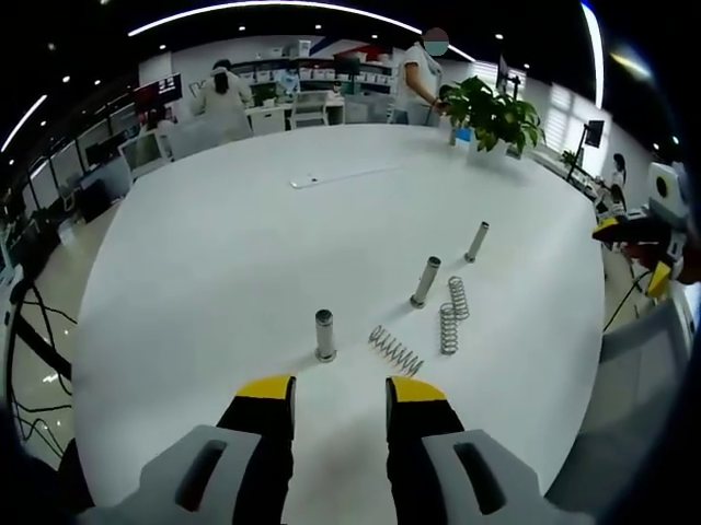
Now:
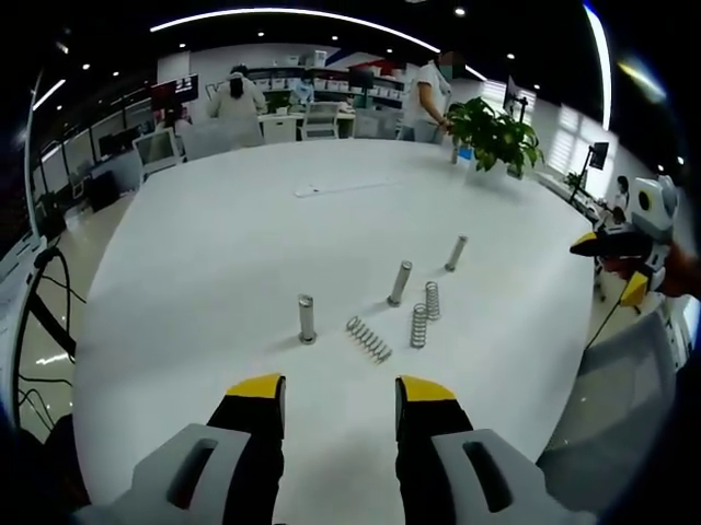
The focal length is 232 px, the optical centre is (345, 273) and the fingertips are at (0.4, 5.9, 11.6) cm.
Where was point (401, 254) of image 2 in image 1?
[416, 246]
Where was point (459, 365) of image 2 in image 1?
[493, 369]
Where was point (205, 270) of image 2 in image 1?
[201, 280]
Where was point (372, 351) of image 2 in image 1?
[401, 363]
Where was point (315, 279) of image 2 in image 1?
[326, 282]
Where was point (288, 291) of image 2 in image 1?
[297, 299]
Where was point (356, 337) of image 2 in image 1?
[381, 349]
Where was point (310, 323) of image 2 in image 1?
[329, 340]
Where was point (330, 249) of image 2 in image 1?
[338, 246]
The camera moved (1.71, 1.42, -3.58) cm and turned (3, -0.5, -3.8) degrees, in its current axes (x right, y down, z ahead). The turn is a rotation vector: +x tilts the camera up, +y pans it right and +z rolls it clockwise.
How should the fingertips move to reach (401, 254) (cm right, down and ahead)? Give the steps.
Match in image 1: (416, 246)
Lens distortion: too large to triangulate
Depth ~ 33.3 cm
Right of the camera ~ 8.2 cm
Down from the camera ~ -2.8 cm
From the fingertips = (right, down, depth) - fingertips = (8.2, -2.8, 33.3) - (0.4, 5.9, 11.6) = (7.8, -8.7, 21.7) cm
Between the fingers? no
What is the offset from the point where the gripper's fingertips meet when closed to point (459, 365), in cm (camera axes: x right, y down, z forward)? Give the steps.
Match in image 1: (493, 369)
Lens distortion: too large to triangulate
Depth ~ 20.4 cm
Right of the camera ~ 11.7 cm
Down from the camera ~ 9.5 cm
From the fingertips = (right, down, depth) - fingertips = (11.7, 9.5, 20.4) - (0.4, 5.9, 11.6) = (11.3, 3.6, 8.8) cm
Between the fingers? no
